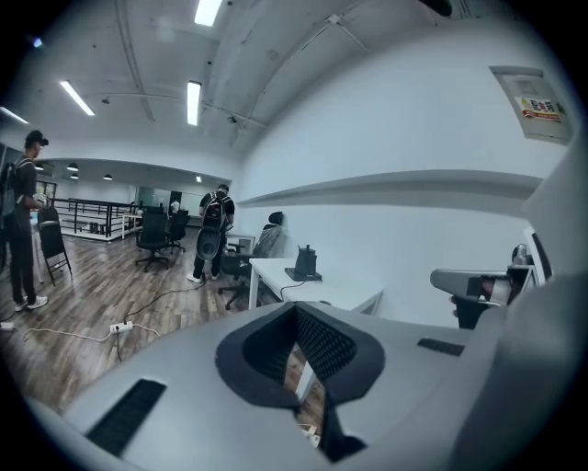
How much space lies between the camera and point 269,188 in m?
2.041

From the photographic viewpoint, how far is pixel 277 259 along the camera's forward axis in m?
1.238

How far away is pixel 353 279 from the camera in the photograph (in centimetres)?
98.4

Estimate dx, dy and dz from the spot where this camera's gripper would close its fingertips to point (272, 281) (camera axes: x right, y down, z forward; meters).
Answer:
(-0.136, 0.221, 0.678)

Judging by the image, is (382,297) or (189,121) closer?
(382,297)

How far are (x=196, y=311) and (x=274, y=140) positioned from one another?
279.8 centimetres

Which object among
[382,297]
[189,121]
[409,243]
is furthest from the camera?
[189,121]

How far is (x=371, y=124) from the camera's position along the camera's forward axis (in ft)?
2.607

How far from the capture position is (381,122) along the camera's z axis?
72.9 centimetres

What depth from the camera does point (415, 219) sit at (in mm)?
696

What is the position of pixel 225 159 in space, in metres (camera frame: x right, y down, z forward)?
(-2.010, -2.204, 3.537)

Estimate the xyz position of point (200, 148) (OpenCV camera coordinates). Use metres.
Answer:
(-2.610, -2.410, 3.076)

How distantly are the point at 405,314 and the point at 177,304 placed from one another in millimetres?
2245

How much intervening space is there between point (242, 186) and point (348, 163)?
316.2 cm

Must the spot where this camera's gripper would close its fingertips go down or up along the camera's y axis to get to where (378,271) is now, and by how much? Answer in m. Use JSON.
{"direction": "down", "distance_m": 0.210}

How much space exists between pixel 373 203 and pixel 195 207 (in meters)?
7.102

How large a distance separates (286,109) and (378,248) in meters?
2.611

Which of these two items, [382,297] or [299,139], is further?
[299,139]

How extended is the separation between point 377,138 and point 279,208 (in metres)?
1.525

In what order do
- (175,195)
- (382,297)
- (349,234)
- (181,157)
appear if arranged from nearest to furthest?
(382,297)
(349,234)
(181,157)
(175,195)

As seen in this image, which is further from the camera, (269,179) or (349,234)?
(269,179)

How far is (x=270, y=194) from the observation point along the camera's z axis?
204.4 centimetres

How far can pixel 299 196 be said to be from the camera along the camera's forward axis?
1.686m

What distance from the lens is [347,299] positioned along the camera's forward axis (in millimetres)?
666

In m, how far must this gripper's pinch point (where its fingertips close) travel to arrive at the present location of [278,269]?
0.923

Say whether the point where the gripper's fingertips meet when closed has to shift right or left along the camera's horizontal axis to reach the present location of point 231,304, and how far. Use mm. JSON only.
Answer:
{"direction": "left", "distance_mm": 837}

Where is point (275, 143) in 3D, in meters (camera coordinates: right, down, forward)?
(-0.317, -1.523, 2.073)
